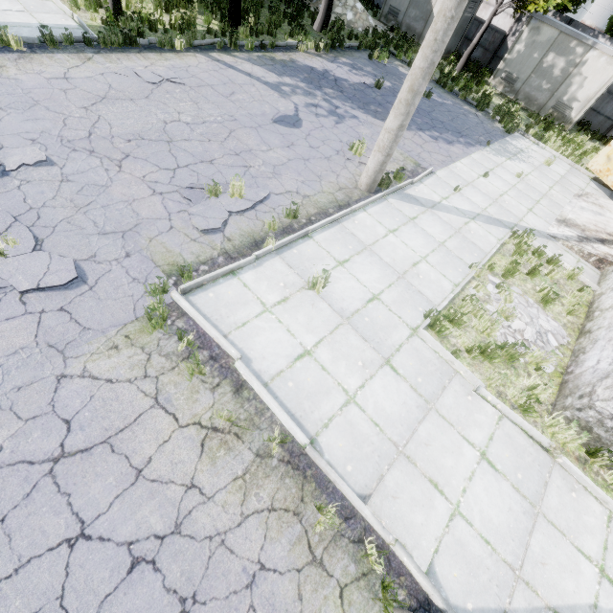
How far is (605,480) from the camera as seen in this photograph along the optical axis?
5137 mm

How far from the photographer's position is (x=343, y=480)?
160 inches

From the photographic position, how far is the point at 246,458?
392 cm

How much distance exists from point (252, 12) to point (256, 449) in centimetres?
1847

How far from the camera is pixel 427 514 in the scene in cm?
407

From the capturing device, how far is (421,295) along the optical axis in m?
6.53

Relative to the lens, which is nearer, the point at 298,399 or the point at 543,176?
the point at 298,399

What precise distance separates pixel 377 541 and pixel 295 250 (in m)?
4.89

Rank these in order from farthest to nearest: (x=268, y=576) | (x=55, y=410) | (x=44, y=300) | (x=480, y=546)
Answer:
(x=44, y=300) → (x=480, y=546) → (x=55, y=410) → (x=268, y=576)

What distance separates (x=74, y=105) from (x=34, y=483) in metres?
7.93

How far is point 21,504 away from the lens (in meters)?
3.14

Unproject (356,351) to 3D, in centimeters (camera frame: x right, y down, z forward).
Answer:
(87, 77, 529)

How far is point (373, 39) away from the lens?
53.0 ft

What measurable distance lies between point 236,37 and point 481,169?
10.3 metres

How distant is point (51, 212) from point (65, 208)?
0.22m

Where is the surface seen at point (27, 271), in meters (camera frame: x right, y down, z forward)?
(-4.11, -0.51, 4.51)

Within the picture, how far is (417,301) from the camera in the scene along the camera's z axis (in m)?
6.39

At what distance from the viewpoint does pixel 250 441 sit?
4.04 metres

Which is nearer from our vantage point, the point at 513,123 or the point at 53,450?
the point at 53,450

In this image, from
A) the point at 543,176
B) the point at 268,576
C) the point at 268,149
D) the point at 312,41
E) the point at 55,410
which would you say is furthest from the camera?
the point at 312,41

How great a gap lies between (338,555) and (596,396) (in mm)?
4797

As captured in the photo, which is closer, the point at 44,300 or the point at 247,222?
the point at 44,300

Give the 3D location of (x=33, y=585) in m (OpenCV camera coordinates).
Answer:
(-2.55, 2.60, 2.86)
